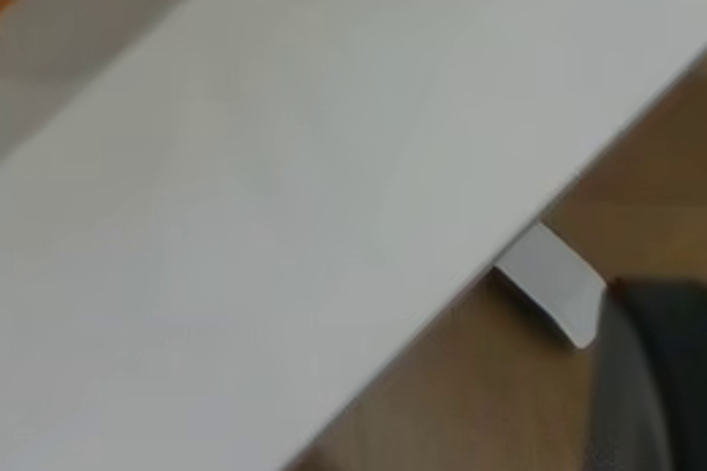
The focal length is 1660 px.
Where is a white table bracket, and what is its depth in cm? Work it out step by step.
Pixel: (556, 284)
Edge pixels: (536, 309), (584, 260)
Span in the image = √((584 − 536)² + (309 − 260)²) = 69 px
Physical span ≈ 6.0 cm
Distance from the camera = focal length × physical span / span in the image = 1660 × 6.0 / 69 = 144.3 cm
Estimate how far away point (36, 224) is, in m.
0.43
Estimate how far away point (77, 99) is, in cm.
45.0
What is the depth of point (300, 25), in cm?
46.9
